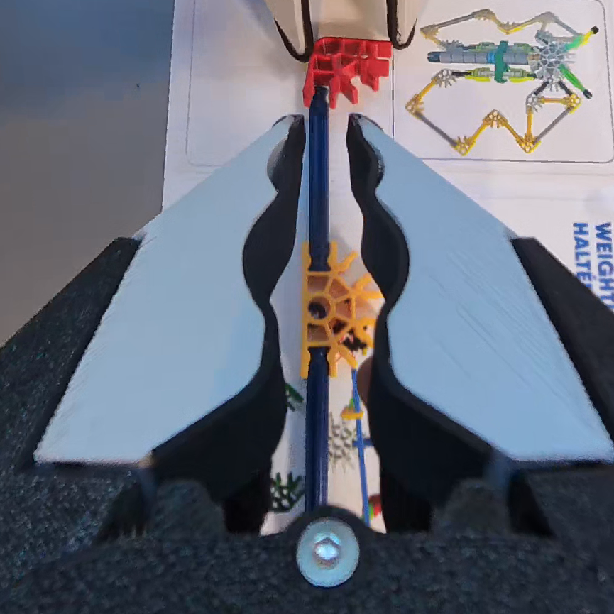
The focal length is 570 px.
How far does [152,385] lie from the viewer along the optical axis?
76 mm

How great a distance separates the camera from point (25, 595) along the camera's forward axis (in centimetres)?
5.7

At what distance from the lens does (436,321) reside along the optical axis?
0.08m

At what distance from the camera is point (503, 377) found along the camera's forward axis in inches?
2.94

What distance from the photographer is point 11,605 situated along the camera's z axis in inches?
2.22

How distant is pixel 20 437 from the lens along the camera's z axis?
0.234ft

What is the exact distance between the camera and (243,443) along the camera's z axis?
0.08 metres
